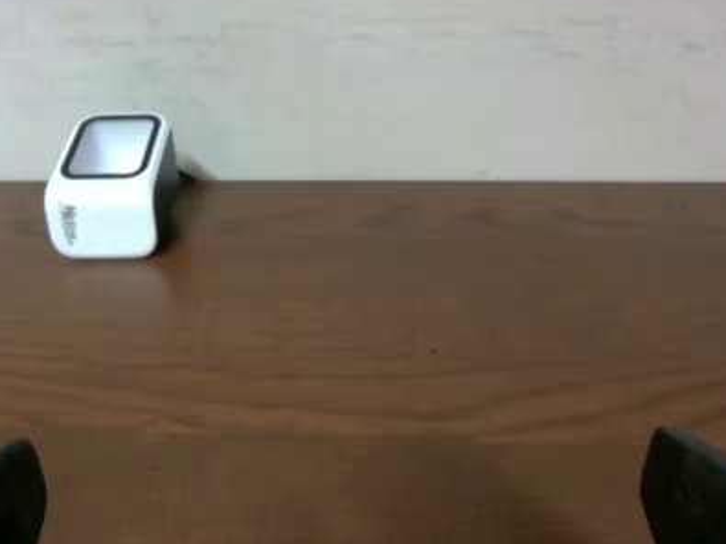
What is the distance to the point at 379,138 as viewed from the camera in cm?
59.2

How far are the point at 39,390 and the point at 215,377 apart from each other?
10.5 cm

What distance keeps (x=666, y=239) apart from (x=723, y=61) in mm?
194

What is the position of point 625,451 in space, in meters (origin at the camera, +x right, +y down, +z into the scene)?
(0.132, 0.090, 0.305)

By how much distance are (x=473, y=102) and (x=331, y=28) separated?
0.149 metres

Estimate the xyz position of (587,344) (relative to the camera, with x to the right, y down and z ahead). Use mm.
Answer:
(139, 45, 377)

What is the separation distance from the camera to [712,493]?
0.265ft

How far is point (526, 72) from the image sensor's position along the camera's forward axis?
55.8 centimetres

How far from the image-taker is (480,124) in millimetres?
583

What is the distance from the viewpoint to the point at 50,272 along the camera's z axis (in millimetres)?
458

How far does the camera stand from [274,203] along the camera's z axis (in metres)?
0.559

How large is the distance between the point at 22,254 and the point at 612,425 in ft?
1.497

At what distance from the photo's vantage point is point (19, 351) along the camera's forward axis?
374 millimetres

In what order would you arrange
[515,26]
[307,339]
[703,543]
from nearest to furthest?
[703,543] → [307,339] → [515,26]

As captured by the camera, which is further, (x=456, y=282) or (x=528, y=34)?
(x=528, y=34)

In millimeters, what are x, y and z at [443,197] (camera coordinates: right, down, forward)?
(75, -70, 565)

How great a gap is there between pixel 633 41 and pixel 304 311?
39.0 centimetres

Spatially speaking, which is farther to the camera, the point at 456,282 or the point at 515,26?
the point at 515,26

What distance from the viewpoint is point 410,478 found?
290 millimetres

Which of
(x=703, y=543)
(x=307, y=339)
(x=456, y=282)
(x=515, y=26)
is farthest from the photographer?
(x=515, y=26)

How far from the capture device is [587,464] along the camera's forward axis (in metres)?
0.298

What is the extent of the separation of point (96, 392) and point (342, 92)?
1.178ft

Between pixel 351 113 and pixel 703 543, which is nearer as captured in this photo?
pixel 703 543
